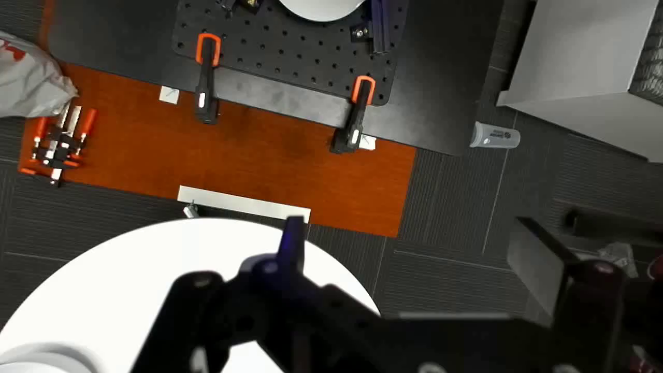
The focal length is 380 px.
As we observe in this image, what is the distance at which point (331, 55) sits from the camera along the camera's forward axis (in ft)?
1.750

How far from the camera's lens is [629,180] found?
170.5 cm

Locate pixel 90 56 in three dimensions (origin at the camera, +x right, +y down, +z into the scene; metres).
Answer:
(-0.317, -0.172, 0.496)

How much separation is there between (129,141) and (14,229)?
0.427m

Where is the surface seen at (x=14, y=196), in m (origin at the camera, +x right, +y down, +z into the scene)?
(-0.956, 0.024, 1.141)

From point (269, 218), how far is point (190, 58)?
0.889m

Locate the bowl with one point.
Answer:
(31,364)

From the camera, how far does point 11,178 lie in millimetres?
1132

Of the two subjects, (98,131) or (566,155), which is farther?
(566,155)

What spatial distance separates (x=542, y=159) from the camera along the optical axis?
159.2 cm

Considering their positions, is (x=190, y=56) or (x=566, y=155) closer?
(x=190, y=56)

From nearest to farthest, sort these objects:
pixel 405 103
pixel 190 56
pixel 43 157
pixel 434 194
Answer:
pixel 190 56 → pixel 405 103 → pixel 43 157 → pixel 434 194

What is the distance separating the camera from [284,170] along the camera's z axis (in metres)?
1.316

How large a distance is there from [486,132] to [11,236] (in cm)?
161.6

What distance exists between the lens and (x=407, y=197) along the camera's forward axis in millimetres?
1468

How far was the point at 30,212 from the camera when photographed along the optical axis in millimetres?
1156

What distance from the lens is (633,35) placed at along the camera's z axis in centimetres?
104.5

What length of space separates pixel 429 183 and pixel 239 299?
1.430 metres
